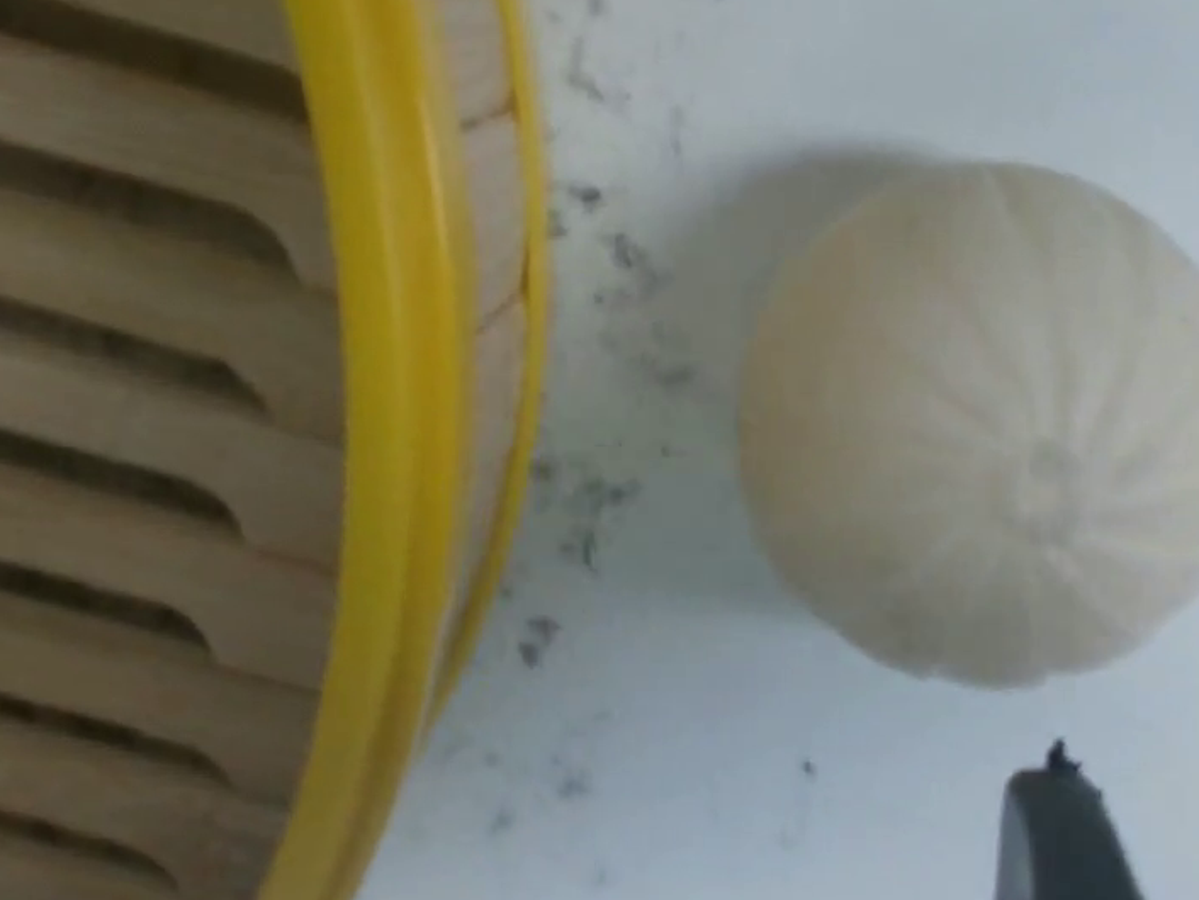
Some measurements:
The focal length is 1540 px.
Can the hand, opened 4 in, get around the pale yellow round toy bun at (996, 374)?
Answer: yes
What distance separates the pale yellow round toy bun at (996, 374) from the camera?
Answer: 14.1 cm, roughly.
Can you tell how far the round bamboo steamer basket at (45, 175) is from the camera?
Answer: The depth is 15.4 cm.
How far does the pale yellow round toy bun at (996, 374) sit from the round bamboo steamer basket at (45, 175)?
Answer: Around 9.5 cm.
